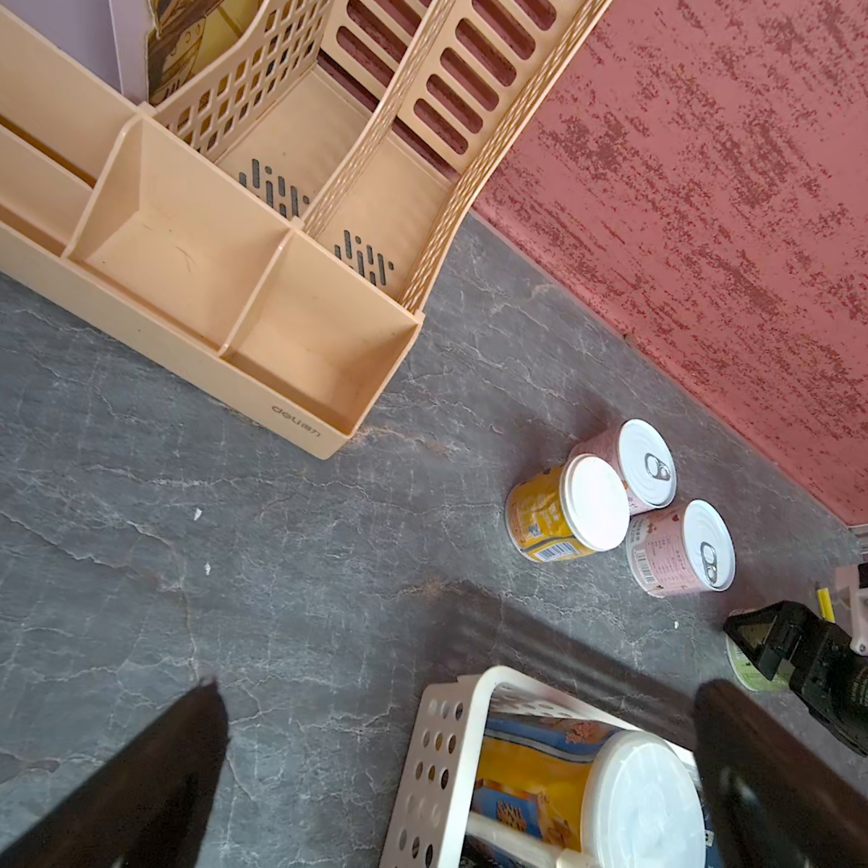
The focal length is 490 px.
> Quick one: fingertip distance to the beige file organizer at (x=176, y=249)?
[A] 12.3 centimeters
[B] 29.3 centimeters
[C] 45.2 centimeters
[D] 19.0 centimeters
[B]
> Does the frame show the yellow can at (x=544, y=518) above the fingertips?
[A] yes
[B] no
[A]
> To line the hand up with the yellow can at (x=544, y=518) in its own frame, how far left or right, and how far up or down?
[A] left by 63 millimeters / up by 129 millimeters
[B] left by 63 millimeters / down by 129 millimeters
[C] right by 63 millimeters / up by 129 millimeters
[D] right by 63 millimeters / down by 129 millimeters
[D]
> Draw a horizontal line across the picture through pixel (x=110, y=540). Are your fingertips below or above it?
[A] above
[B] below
[B]
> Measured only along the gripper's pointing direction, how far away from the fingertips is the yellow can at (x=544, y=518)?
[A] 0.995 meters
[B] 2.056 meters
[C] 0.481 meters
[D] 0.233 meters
[D]
